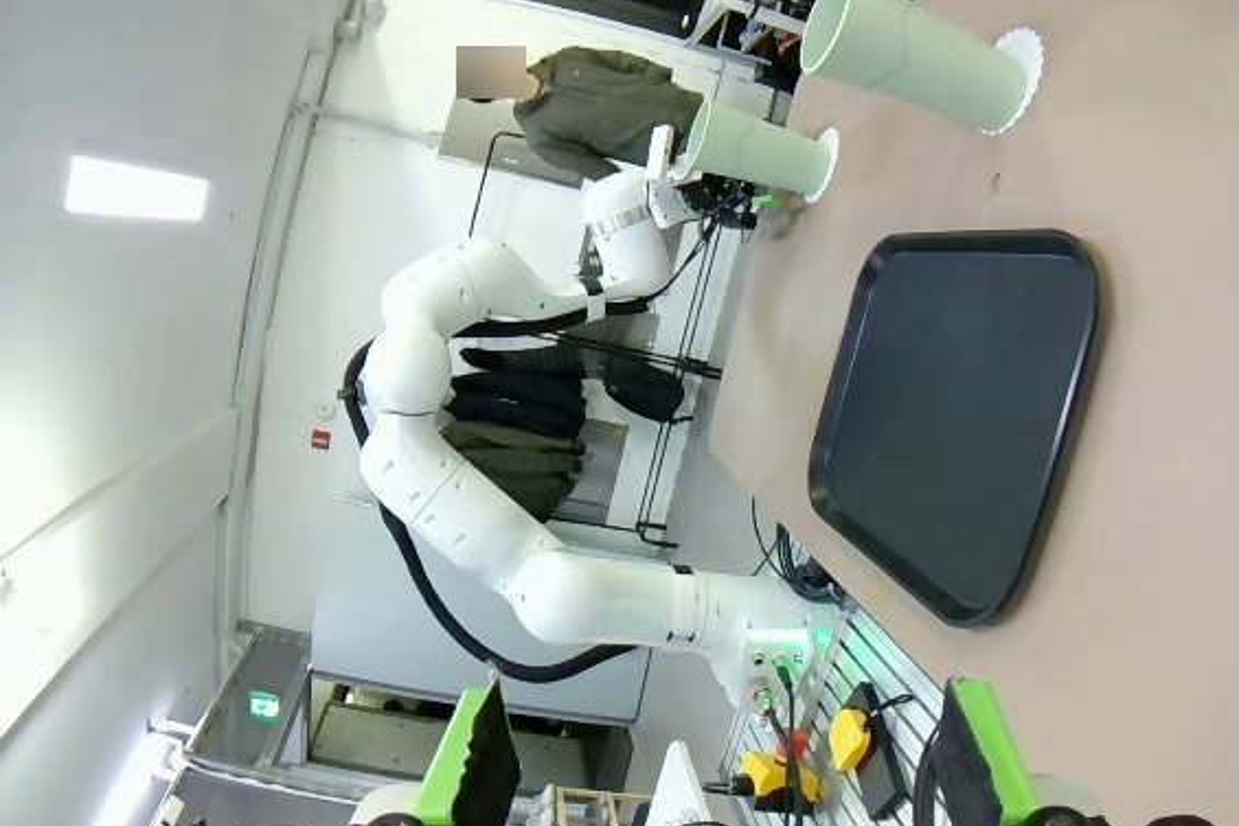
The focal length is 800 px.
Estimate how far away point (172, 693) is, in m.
3.37
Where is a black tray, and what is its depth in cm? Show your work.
Location: (972, 327)
Edges: (900, 582), (998, 234)
Size in pixels = sqrt((998 - 900)**2 + (582 - 234)**2) = 362 px
Physical size ~ 26.4 cm
Distance = focal length * physical size / size in pixels = 800 * 26.4 / 362 = 58.3 cm
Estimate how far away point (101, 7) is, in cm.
165.8
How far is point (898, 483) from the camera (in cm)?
62.3
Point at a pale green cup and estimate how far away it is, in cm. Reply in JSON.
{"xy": [869, 38], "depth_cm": 47.9}
